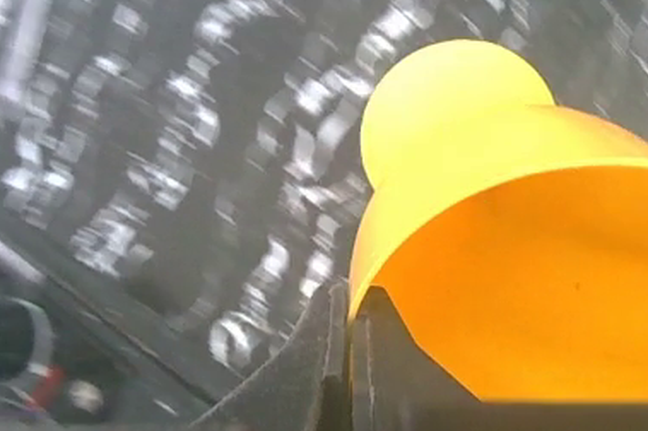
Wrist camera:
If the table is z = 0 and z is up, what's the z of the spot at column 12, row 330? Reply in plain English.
It's 3.9 cm up.
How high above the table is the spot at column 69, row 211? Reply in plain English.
It's 0.0 cm up.
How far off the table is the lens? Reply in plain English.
The camera is at 40.7 cm.
